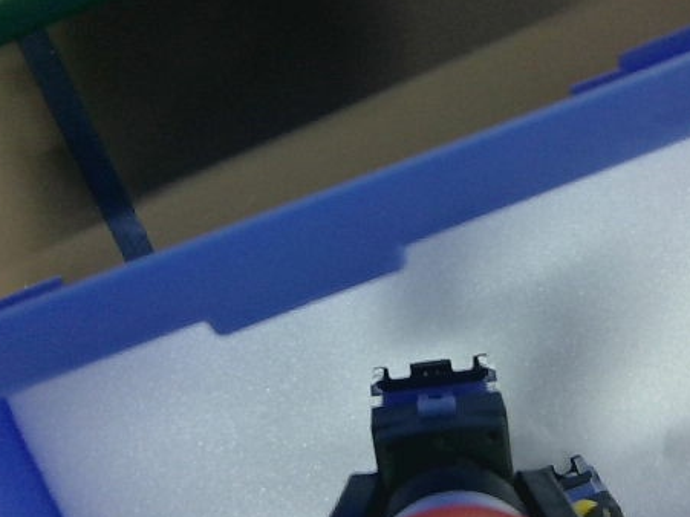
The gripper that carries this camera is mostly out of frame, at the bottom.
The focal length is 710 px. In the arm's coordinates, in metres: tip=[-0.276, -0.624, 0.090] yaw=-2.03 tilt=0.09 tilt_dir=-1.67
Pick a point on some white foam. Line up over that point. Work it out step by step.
White foam: pixel (672, 309)
Spot straight below the gripper: (416, 422)
Gap right in the image ~ 0.082 m
Gap up in the image ~ 0.034 m
Image right, in the arm's axes = (cos(yaw), sin(yaw)) = (cos(-2.03), sin(-2.03)) = (-0.443, -0.896)
Image up, in the arm's axes = (-sin(yaw), cos(yaw)) = (0.896, -0.443)
Move = gap right * image right + gap up * image up = 0.082 * (-0.443, -0.896) + 0.034 * (0.896, -0.443) = (-0.006, -0.089) m
Target = tip + move = (-0.276, -0.624) + (-0.006, -0.089) = (-0.282, -0.713) m
Length of the move = sqrt((-0.006)**2 + (-0.089)**2) = 0.089 m
Lined up to begin with (within 0.02 m)? 0.089 >= 0.02, so no
